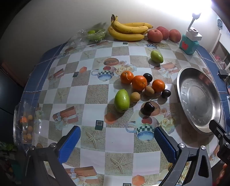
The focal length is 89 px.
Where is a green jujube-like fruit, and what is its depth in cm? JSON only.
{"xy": [122, 101], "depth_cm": 19.4}
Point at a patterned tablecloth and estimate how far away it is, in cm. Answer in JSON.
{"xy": [97, 93], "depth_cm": 24.8}
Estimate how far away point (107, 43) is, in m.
0.34
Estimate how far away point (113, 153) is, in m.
0.18
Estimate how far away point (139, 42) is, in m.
0.32
